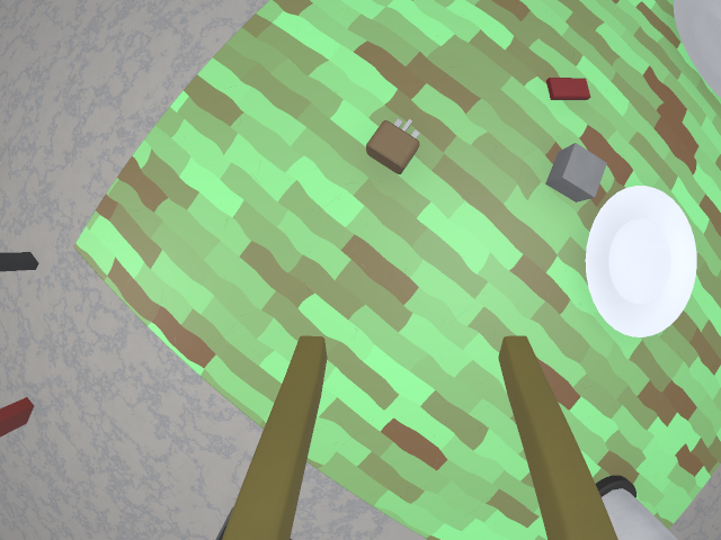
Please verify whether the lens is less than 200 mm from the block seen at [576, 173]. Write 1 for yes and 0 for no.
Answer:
0
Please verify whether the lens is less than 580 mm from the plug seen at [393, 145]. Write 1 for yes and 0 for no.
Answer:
1
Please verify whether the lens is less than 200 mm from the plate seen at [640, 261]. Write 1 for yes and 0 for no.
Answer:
0
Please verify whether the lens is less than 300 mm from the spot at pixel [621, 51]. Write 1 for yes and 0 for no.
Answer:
0
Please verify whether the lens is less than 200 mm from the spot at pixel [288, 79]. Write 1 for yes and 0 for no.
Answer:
0
